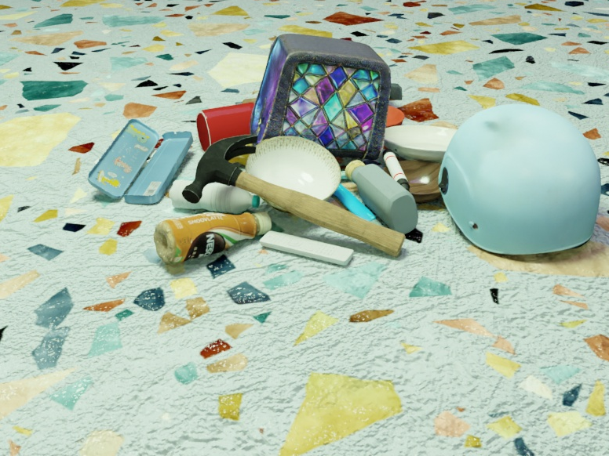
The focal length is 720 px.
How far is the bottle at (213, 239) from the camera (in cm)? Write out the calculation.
Edge pixels: (155, 245), (271, 221)
Real size ≈ 16.4 cm
Size in pixels = √((271 − 155)² + (245 − 221)²) = 118 px
Distance = focal length × real size ÷ size in pixels = 720 × 16.4 ÷ 118 = 100.1 cm
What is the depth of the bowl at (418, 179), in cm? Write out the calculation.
Edge pixels: (419, 160), (419, 203)
Real size ≈ 6.8 cm
Size in pixels = 203 − 160 = 43 px
Distance = focal length × real size ÷ size in pixels = 720 × 6.8 ÷ 43 = 113.9 cm
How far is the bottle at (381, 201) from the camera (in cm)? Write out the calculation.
Edge pixels: (351, 161), (415, 228)
Real size ≈ 14.0 cm
Size in pixels = √((415 − 351)² + (228 − 161)²) = 93 px
Distance = focal length × real size ÷ size in pixels = 720 × 14.0 ÷ 93 = 108.4 cm
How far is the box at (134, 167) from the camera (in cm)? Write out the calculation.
Edge pixels: (178, 132), (133, 204)
Real size ≈ 14.3 cm
Size in pixels = √((178 − 133)² + (204 − 132)²) = 85 px
Distance = focal length × real size ÷ size in pixels = 720 × 14.3 ÷ 85 = 121.1 cm
